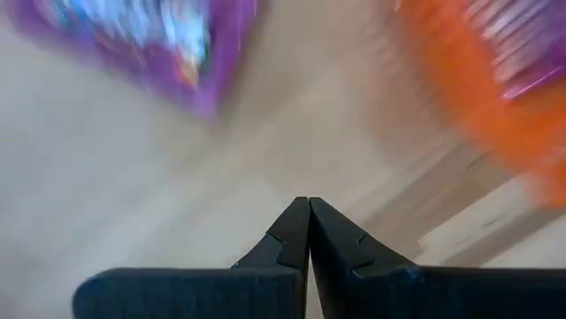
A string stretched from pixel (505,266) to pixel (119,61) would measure 23.5 centimetres.
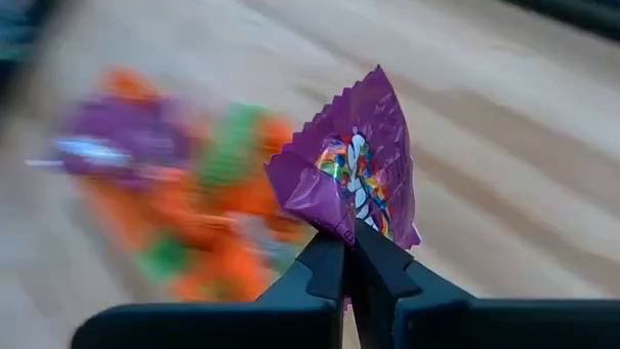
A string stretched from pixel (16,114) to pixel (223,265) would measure 41.3 centimetres.
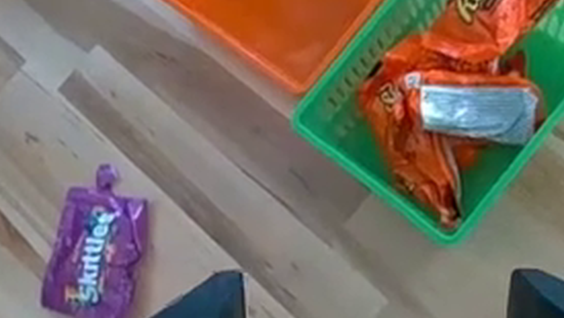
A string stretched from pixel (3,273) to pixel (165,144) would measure 14.2 centimetres.
